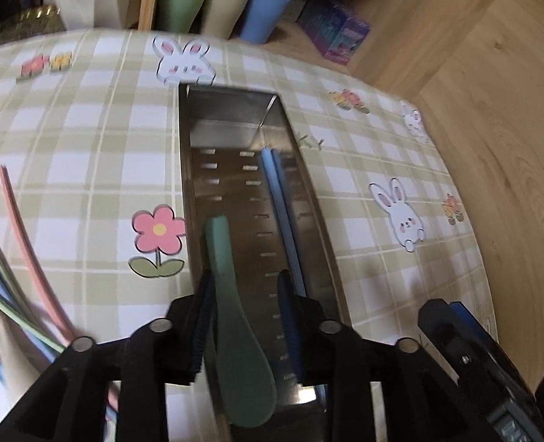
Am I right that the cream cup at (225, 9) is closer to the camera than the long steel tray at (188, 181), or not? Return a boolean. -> False
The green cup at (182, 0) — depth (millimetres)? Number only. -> 250
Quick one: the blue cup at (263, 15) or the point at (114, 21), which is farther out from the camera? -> blue cup at (263, 15)
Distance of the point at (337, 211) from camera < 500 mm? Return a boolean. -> True
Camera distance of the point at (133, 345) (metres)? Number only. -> 0.062
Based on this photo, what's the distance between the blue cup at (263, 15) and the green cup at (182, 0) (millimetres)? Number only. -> 148
